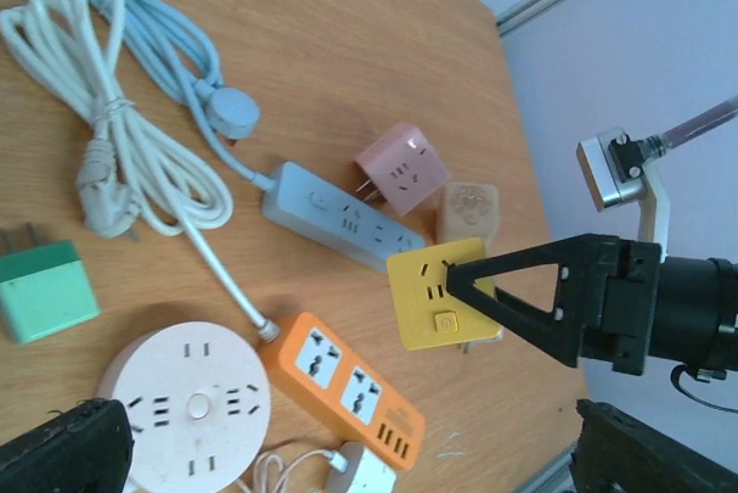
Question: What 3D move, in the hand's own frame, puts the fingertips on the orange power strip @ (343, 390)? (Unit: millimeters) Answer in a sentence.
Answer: The gripper should go 5 mm left, 170 mm down and 204 mm forward.

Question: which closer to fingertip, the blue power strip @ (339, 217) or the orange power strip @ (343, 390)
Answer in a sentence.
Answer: Go with the orange power strip.

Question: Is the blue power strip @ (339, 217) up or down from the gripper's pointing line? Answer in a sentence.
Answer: For pointing at the blue power strip @ (339, 217), the required vertical shift in the gripper's frame is down.

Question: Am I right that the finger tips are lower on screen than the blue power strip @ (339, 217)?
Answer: Yes.

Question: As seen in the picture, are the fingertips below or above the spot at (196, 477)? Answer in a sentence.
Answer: The fingertips appear above the spot at (196, 477) in the picture.

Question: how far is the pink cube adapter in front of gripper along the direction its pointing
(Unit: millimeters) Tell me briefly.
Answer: Roughly 343 mm ahead of the tips.

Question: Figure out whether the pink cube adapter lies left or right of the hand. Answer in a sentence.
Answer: It's right for the pink cube adapter.

